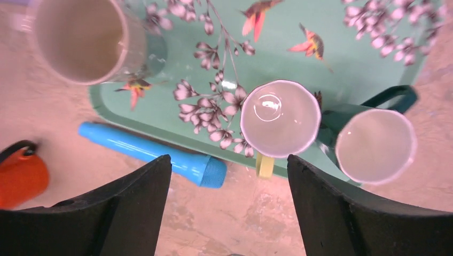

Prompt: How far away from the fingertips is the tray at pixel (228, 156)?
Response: Around 8.6 in

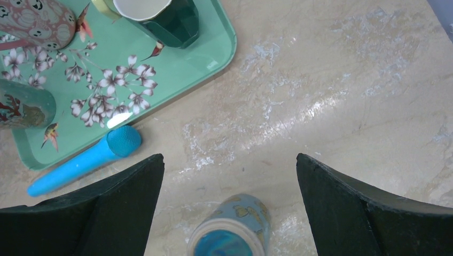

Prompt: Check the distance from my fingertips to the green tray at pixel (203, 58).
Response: Around 10.3 in

